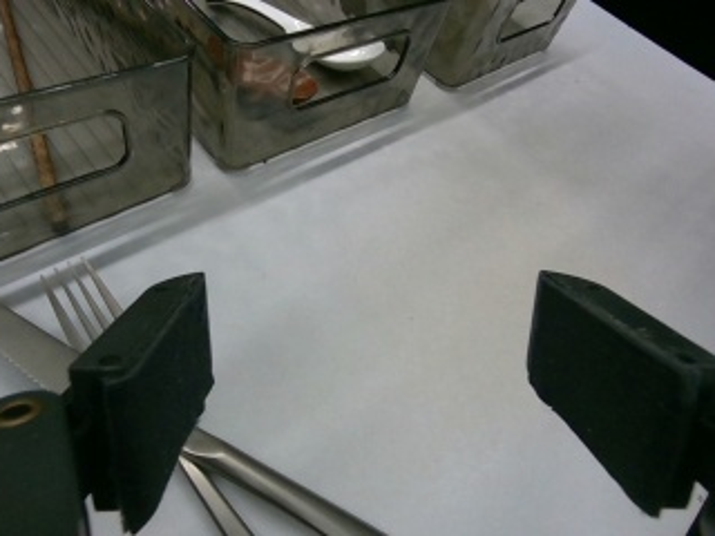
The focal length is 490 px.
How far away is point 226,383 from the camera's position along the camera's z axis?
0.640 feet

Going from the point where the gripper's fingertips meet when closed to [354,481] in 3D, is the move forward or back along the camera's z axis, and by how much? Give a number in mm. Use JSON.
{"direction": "forward", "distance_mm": 74}

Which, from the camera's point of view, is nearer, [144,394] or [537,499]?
[144,394]

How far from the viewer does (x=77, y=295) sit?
0.198 meters

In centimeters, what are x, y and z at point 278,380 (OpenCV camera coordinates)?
(-3.3, 4.7, 20.1)

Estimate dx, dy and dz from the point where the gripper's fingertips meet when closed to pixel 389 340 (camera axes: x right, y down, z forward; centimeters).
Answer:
(1.0, 2.7, 11.4)

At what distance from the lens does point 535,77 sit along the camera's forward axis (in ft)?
1.325

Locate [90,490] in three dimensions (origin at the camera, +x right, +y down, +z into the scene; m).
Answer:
(-0.037, 0.030, 0.064)

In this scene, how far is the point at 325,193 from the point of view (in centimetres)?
26.9

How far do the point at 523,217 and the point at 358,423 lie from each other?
0.562 feet

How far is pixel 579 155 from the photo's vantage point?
35.6 centimetres

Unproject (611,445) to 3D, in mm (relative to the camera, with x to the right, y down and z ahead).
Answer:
(41, 29, 81)

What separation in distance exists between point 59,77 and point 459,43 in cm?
25.2

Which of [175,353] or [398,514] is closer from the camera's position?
[175,353]

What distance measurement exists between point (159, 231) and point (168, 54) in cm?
7.9

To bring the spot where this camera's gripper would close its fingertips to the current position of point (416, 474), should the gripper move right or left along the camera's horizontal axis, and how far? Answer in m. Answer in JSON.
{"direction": "right", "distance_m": 0.019}

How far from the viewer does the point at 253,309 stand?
0.712 feet

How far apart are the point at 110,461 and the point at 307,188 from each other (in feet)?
0.708

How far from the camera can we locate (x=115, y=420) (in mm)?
62

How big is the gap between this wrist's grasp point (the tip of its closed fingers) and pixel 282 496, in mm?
102

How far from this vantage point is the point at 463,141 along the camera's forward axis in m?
0.328

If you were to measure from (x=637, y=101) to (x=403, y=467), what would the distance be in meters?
0.391

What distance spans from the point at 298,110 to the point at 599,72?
1.055 feet

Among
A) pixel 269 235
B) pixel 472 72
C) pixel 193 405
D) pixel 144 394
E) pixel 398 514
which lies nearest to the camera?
pixel 144 394

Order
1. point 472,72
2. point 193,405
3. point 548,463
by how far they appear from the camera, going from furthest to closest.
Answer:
point 472,72
point 548,463
point 193,405

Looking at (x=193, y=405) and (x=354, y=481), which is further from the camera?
(x=354, y=481)

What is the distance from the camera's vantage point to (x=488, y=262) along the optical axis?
0.272 m
